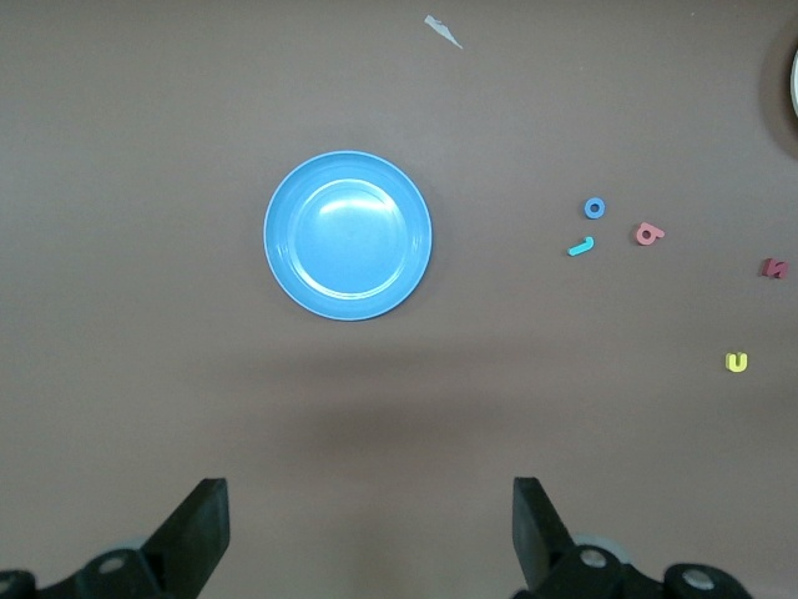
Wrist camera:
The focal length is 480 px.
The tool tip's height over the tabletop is 0.447m.
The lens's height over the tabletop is 0.601m.
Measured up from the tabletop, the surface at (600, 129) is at 0.000m.
